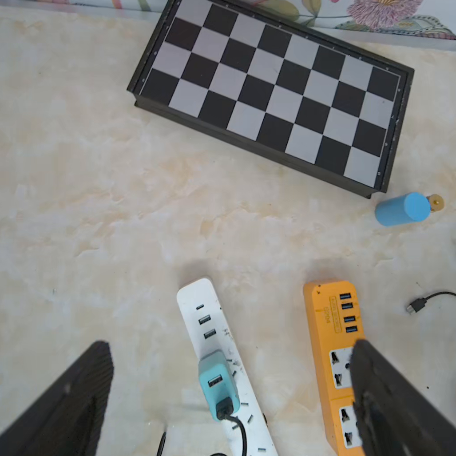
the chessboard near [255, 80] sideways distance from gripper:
28 mm to the right
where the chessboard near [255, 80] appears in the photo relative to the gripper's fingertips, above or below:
above
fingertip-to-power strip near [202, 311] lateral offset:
31 mm to the left
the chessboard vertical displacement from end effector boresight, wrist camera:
36 mm up
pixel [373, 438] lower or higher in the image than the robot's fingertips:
lower
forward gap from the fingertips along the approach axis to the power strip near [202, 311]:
161 mm
